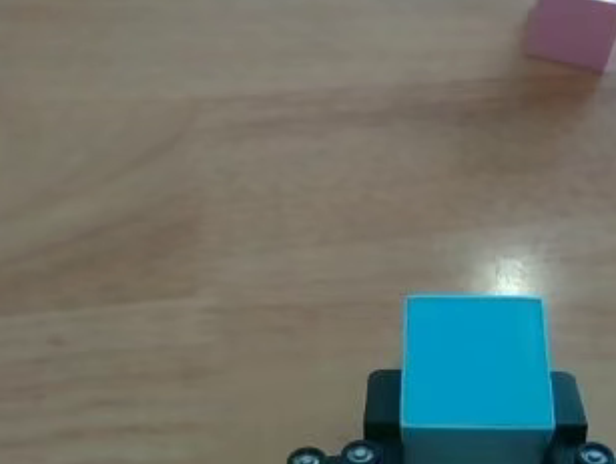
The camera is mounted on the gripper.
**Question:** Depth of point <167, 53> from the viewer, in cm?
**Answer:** Approximately 27.9 cm

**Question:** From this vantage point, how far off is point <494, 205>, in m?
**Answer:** Approximately 0.237 m

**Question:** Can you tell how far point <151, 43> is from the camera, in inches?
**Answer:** Approximately 11.1 in

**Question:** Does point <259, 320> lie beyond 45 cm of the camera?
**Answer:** No

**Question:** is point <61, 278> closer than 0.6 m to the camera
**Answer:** Yes

